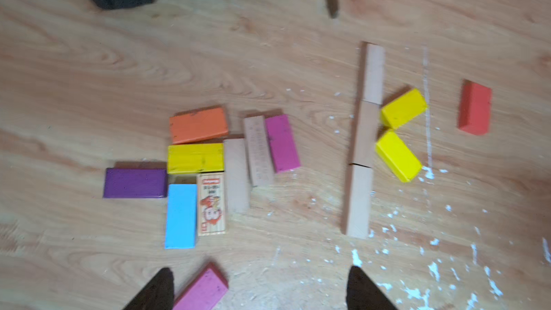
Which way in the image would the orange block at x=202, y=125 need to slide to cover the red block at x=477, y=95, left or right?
Right.
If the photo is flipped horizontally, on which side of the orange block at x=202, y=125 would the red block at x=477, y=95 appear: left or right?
Left.
